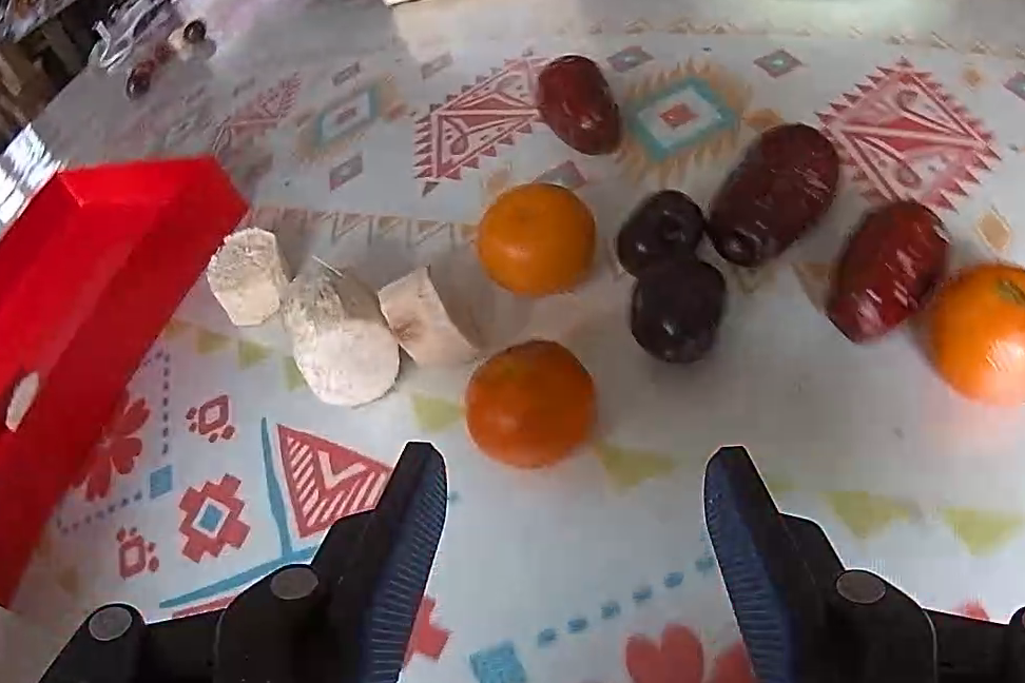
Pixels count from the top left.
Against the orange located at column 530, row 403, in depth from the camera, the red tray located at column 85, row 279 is farther.
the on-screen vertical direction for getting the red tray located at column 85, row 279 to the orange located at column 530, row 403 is down
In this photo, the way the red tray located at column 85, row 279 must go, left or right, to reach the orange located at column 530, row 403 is right.
